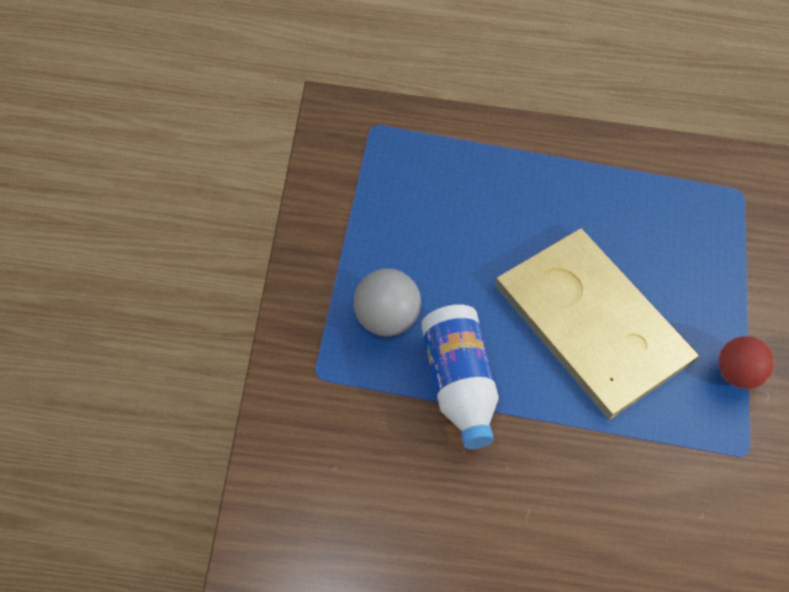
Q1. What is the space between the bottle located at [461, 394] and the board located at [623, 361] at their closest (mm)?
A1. 57

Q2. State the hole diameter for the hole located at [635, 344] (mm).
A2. 26

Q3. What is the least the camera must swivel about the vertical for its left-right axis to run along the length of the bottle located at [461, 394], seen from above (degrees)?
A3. 79

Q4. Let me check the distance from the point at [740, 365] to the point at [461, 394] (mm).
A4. 301

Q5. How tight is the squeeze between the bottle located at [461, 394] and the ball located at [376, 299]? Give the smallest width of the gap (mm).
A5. 6

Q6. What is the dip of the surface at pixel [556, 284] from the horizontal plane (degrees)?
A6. 0

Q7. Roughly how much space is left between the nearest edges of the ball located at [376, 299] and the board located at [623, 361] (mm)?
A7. 99

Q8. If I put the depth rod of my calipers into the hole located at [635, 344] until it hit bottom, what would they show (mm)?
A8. 3

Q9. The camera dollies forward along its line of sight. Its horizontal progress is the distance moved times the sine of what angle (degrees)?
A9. 31

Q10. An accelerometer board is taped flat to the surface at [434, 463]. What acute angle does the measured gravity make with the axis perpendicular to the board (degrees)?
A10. 0

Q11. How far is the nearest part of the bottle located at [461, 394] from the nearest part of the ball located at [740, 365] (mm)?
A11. 248

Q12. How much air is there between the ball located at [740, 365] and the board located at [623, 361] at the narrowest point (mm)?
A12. 21

